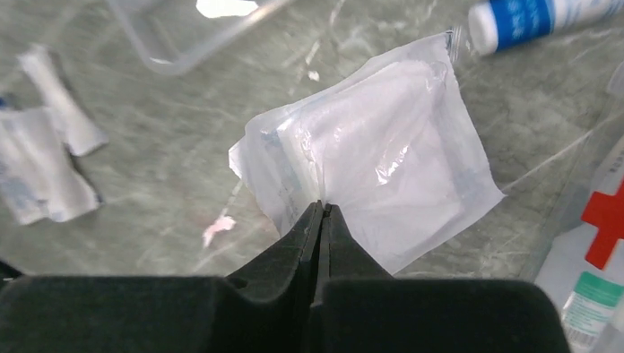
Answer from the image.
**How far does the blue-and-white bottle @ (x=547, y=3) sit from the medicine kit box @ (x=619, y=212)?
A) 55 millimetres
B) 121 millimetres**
B

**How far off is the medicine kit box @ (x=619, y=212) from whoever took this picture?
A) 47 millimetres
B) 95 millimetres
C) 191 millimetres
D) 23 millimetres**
C

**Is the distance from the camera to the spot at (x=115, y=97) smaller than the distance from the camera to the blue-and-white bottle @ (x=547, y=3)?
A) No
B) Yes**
A

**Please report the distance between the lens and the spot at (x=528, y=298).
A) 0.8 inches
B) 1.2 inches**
B

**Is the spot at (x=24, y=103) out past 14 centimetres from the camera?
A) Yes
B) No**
A

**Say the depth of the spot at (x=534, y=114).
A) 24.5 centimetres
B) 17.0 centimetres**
A

